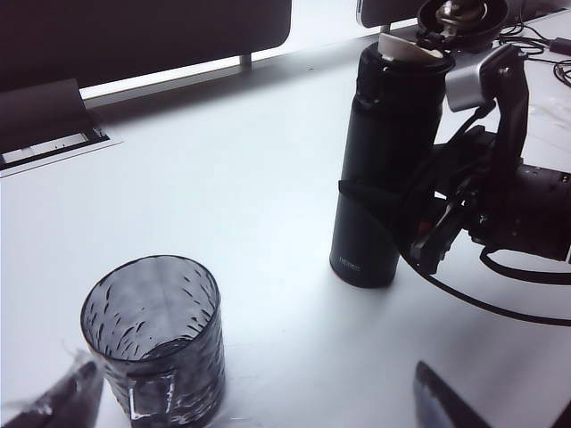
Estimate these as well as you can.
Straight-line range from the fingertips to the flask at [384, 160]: 224 millimeters.
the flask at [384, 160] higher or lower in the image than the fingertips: Higher.
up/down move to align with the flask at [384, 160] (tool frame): 28 millimeters down.
